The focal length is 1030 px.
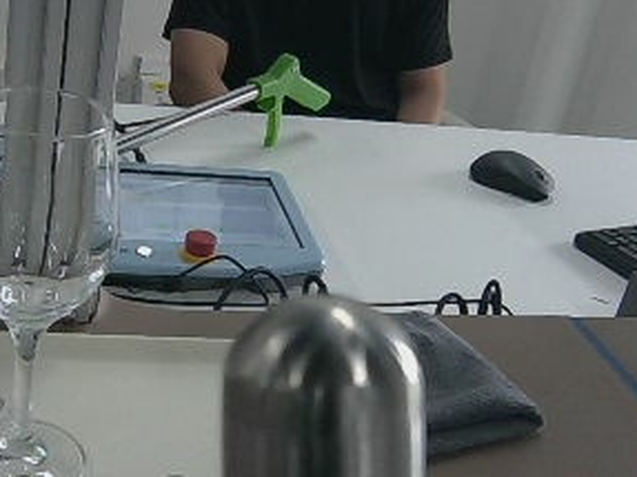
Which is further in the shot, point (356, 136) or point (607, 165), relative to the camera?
point (607, 165)

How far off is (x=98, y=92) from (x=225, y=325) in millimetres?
189

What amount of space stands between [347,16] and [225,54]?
0.715 ft

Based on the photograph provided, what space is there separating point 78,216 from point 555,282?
2.454 feet

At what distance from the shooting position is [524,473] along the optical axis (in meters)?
0.61

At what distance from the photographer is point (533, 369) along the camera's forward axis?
0.72 m

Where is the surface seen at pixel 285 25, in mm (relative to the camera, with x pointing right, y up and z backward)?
(-56, 354, -1727)

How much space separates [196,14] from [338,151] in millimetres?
485

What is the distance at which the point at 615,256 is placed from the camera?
1.18 meters

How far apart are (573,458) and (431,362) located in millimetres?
102

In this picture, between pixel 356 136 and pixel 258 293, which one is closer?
pixel 258 293

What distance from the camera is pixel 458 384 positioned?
0.64 m

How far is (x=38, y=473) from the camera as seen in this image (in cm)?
51.3

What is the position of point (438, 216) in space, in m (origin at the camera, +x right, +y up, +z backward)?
(0.138, 0.025, -1.214)

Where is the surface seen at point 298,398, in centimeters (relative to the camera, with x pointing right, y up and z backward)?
(-0.2, -1.5, -9.4)

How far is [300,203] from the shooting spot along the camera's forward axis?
1.17 metres

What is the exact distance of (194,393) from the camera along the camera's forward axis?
61.1cm

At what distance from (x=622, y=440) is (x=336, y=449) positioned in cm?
61.0

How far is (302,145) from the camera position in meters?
1.34

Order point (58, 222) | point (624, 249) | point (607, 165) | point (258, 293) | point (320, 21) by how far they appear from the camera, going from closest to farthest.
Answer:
point (58, 222), point (258, 293), point (624, 249), point (607, 165), point (320, 21)

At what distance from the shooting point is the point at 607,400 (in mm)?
703

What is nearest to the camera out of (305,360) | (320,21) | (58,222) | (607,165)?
(305,360)
